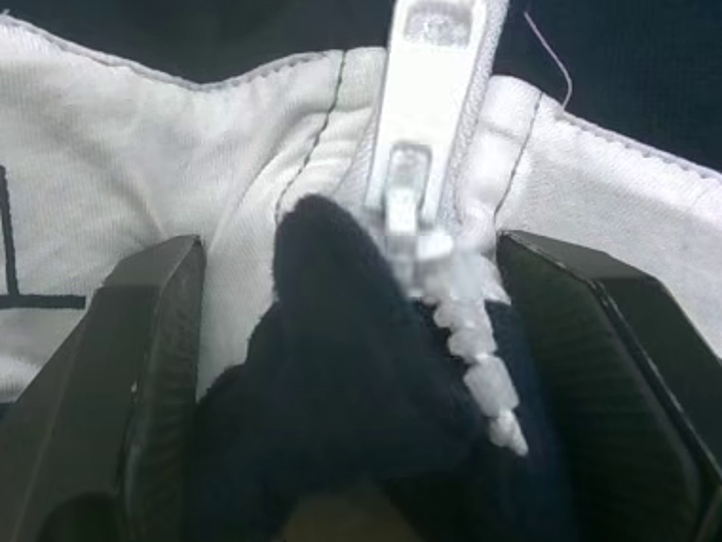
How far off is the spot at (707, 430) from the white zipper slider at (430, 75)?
4.9cm.

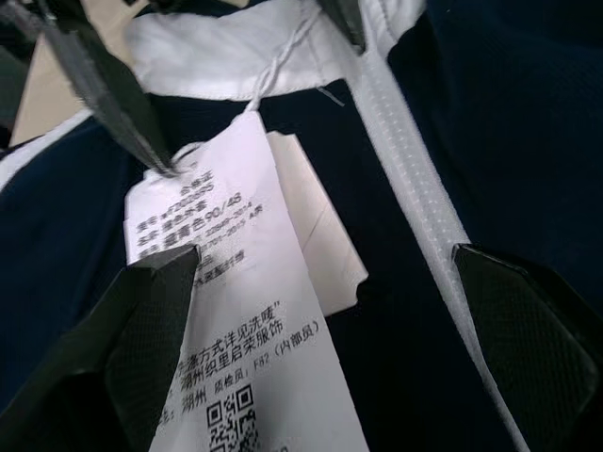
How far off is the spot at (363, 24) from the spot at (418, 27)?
1.8cm.

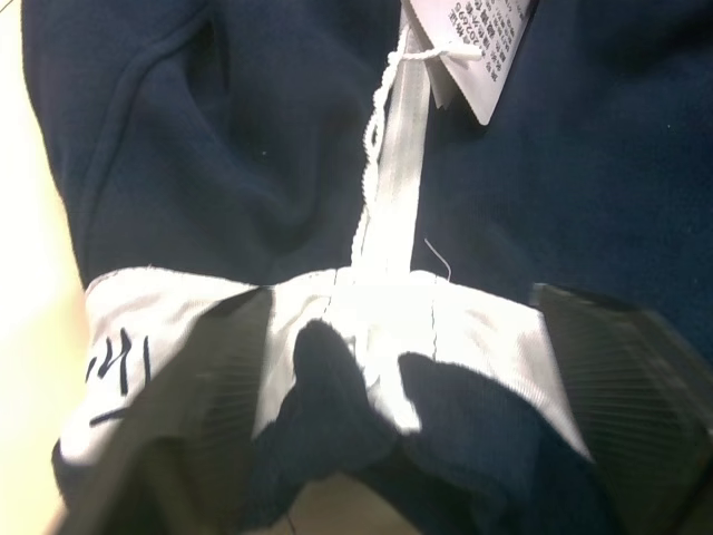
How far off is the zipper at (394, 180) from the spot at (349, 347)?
5.3cm.

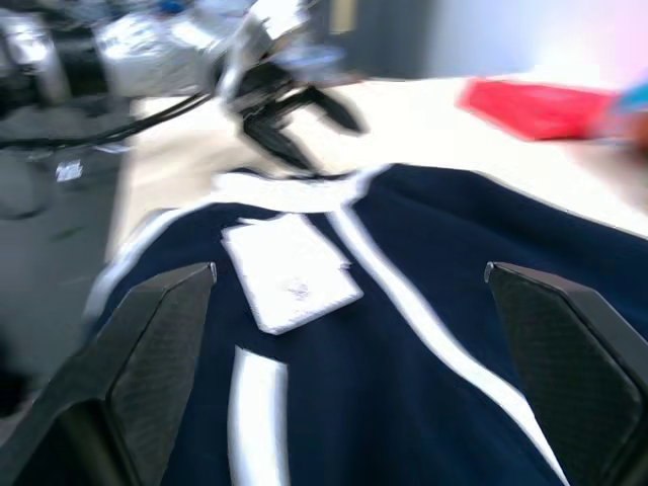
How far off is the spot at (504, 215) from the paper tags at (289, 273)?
16.9cm.

